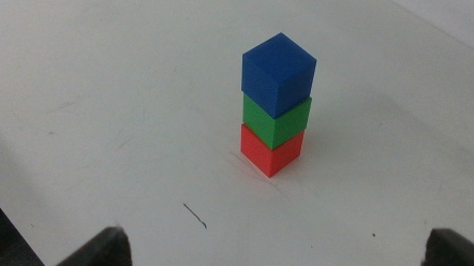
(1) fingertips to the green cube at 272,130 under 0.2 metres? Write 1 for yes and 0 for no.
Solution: 0
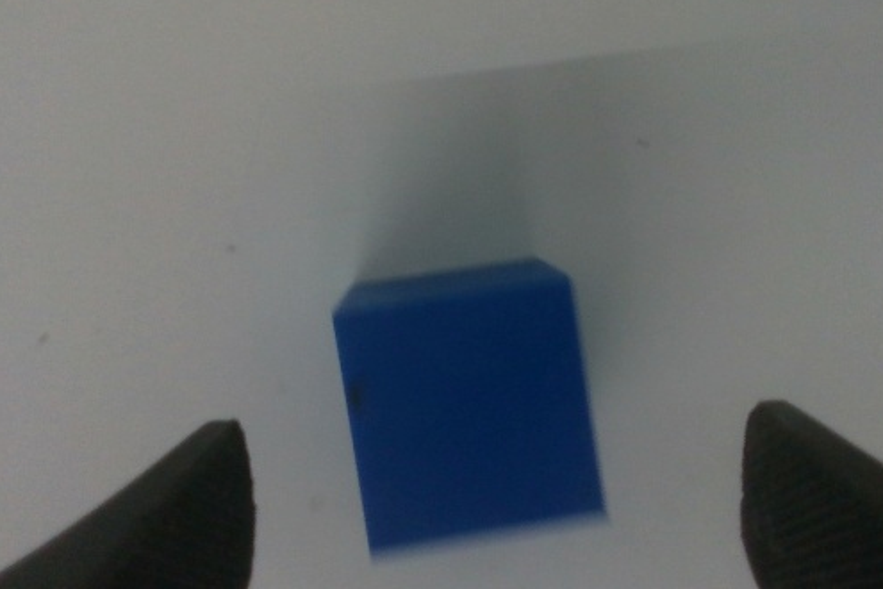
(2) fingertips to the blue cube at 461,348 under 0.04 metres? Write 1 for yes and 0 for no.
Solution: 0
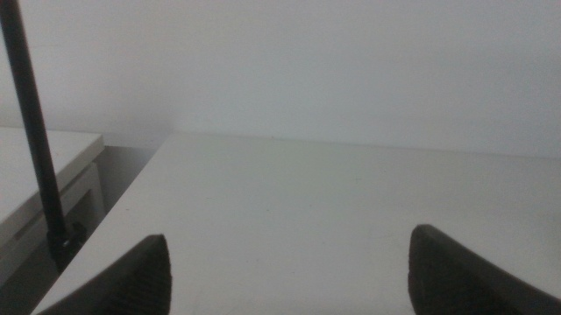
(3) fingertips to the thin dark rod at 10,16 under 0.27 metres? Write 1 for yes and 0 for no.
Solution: 0
